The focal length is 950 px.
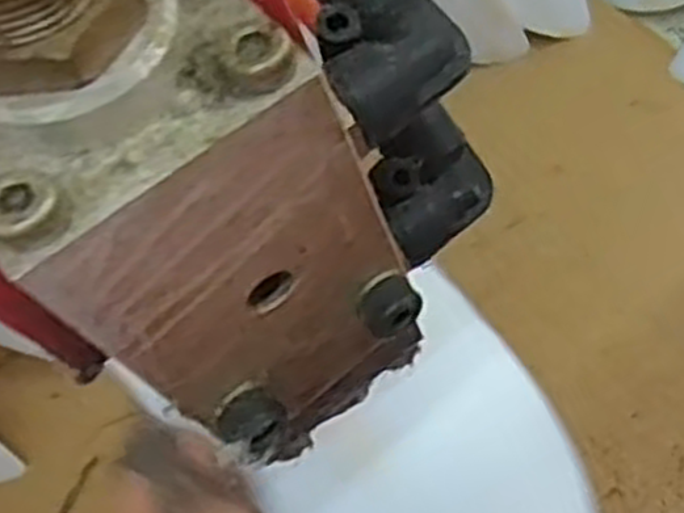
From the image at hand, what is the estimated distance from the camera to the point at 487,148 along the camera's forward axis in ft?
1.734

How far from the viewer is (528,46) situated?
54.4cm

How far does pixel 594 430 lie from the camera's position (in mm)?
448

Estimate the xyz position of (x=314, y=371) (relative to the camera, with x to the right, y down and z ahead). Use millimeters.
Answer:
(-3, 17, 147)

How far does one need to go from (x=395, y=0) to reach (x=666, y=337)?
36.6cm

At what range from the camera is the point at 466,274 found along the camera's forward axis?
50.2cm

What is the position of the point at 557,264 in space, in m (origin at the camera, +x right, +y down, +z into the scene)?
(0.112, 0.005, 0.495)

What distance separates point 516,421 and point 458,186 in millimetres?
105

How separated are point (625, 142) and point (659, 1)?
9.9cm

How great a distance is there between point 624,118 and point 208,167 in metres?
0.457

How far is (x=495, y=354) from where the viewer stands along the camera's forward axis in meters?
0.257

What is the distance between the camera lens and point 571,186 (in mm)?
512

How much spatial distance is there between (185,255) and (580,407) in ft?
1.235

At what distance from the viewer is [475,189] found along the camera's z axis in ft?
0.553

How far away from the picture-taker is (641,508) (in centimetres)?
42.5

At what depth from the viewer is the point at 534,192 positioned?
51.5 centimetres

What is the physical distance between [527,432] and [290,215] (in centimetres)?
15.5

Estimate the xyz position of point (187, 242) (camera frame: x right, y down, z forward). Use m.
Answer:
(-0.015, -0.002, 0.108)
